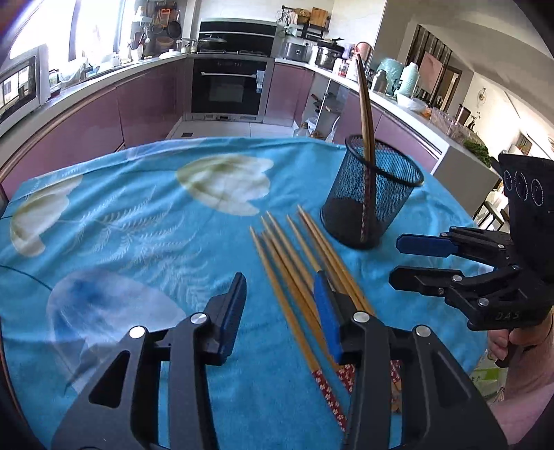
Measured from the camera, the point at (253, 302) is 16 cm away.
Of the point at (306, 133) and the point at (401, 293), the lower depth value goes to the point at (401, 293).
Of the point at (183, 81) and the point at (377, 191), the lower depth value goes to the point at (377, 191).
